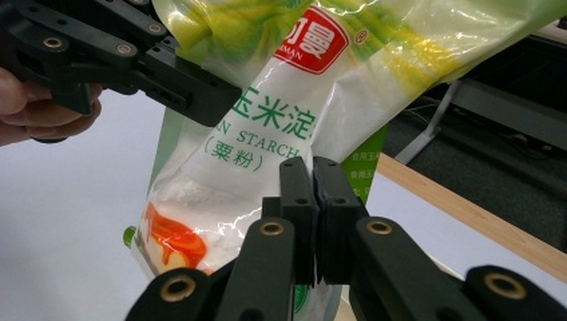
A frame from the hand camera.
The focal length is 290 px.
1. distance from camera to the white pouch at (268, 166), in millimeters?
The camera is 112 mm from the white pouch at (268, 166).
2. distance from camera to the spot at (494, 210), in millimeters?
The camera is 1296 mm from the spot at (494, 210).
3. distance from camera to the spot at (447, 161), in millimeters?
The camera is 1521 mm from the spot at (447, 161).
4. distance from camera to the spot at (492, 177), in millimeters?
The camera is 1468 mm from the spot at (492, 177).
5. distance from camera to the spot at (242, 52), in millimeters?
The camera is 132 mm from the spot at (242, 52).
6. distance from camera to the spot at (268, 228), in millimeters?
The camera is 69 mm from the spot at (268, 228).
